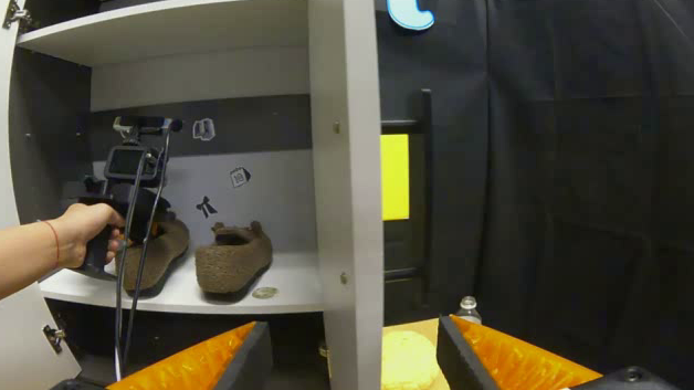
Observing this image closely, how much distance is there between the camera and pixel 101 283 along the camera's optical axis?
45.7cm

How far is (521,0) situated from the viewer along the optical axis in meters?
0.903

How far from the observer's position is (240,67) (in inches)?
25.50

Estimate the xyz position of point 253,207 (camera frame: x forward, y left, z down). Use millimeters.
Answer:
(703, 189, 30)

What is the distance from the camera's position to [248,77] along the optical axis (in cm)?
65.5

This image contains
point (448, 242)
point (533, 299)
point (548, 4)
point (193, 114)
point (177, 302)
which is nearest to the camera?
point (177, 302)

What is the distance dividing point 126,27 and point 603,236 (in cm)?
113.7

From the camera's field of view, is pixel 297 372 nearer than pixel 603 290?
Yes

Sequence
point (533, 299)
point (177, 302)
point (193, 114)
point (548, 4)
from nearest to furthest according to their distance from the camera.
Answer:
1. point (177, 302)
2. point (193, 114)
3. point (548, 4)
4. point (533, 299)

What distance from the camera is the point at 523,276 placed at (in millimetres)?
1043

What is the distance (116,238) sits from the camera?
382 millimetres

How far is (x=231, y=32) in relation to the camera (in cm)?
51.9

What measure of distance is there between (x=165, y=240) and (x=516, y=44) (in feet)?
3.778

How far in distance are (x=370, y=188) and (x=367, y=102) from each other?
0.145ft

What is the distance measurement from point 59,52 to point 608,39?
3.931 ft

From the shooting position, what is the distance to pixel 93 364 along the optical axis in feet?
1.567

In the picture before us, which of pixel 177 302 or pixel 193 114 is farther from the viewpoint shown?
pixel 193 114

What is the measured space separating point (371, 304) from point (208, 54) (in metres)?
0.665

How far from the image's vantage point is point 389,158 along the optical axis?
109.0 cm

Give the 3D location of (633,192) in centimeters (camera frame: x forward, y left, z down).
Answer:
(65.2, -69.1, 1.2)

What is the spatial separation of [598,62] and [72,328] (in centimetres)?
135.8

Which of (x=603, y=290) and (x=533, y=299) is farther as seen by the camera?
(x=533, y=299)

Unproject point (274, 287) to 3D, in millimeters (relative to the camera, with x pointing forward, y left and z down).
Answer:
(506, 107, 158)
